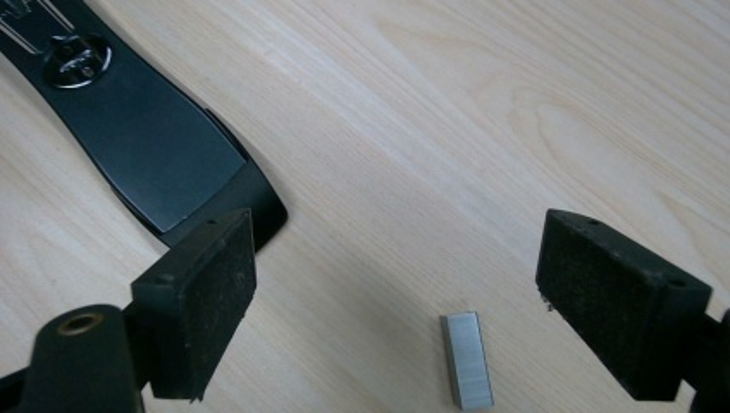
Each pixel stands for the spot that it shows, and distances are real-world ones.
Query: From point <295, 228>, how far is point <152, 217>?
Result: Close to 5cm.
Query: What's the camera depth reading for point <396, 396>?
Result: It's 14cm away.
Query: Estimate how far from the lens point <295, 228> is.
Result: Roughly 16cm.
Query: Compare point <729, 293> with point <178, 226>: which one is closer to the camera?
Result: Going with point <178, 226>.
